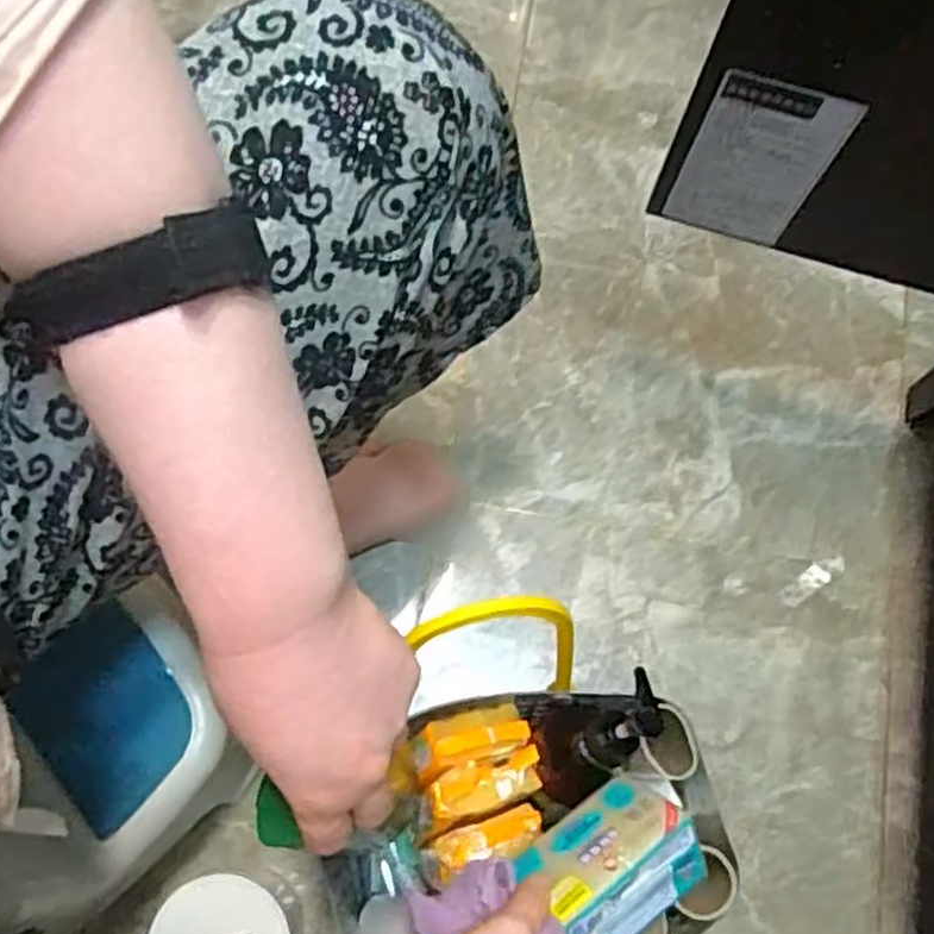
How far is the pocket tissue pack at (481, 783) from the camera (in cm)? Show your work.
Edges: (422, 806), (538, 768)
True span ≈ 7.9 cm
Span in the image = √((538 − 422)² + (806 − 768)²) = 122 px
Focal length ≈ 910 px
Distance = focal length × true span ÷ span in the image = 910 × 7.9 ÷ 122 = 58.9 cm
